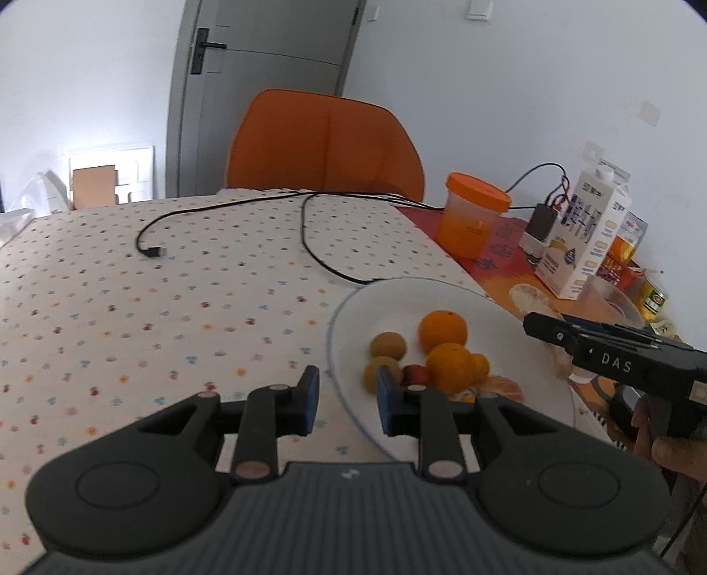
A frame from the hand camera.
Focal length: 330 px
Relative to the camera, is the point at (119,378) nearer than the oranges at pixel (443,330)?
yes
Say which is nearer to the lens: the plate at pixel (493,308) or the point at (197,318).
the point at (197,318)
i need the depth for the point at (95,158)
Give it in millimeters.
1104 mm
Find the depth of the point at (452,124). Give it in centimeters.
96.8 cm
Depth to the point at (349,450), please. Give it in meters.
0.192 m
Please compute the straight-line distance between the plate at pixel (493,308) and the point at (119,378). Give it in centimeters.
32.5 cm
